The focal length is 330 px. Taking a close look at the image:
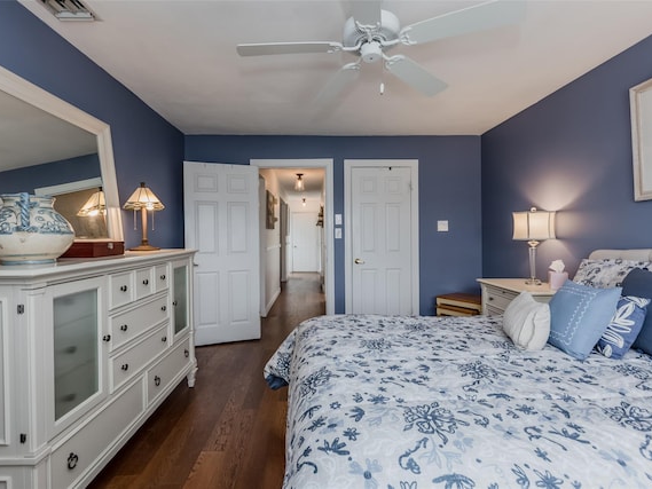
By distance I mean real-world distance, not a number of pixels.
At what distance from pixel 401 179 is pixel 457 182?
673mm

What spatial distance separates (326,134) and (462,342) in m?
2.91

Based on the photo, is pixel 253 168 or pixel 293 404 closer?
pixel 293 404

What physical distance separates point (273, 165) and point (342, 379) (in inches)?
122

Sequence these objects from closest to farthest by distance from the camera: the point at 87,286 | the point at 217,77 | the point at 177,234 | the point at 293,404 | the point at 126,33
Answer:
1. the point at 293,404
2. the point at 87,286
3. the point at 126,33
4. the point at 217,77
5. the point at 177,234

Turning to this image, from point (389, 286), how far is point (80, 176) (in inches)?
123

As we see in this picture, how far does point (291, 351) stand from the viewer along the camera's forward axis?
79.9 inches

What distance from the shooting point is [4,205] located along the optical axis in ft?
4.40

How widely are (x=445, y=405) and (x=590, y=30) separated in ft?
7.59

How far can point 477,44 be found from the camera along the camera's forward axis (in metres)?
2.08

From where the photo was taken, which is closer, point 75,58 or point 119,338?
point 119,338

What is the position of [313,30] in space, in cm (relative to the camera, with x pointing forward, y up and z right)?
(191, 123, -8)

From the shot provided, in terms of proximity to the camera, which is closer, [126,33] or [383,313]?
[126,33]

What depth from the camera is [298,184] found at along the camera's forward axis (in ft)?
21.2

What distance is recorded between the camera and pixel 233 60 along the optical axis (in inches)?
87.3

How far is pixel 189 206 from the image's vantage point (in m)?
3.55

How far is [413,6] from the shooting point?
1708 millimetres

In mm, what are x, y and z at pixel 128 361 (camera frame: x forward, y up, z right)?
(1754, -626, -1057)

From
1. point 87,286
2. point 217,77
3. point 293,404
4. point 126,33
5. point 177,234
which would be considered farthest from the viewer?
point 177,234

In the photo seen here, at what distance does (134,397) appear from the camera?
1.80 m

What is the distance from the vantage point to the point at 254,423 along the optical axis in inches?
82.7

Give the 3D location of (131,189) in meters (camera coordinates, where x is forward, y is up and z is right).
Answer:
(2.68, 0.45, -1.60)

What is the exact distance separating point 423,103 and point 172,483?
10.6 feet
